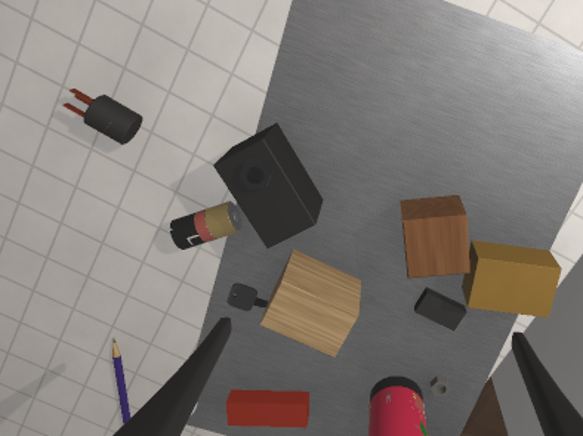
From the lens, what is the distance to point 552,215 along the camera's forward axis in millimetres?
435

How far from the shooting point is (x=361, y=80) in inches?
16.58

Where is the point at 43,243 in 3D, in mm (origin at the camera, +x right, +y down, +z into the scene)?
(-206, 20, 513)

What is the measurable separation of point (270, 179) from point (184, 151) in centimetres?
9.7

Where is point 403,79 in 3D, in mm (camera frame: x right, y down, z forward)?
(85, -106, 416)

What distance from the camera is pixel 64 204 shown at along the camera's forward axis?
497 millimetres

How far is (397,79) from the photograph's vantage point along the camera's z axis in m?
0.416

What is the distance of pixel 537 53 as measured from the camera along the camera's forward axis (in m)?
0.393

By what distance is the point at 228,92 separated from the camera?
44.1cm

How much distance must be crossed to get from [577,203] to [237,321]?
1.015 feet

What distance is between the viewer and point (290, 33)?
0.417m

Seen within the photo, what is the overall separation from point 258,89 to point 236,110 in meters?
0.024

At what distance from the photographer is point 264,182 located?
392 millimetres
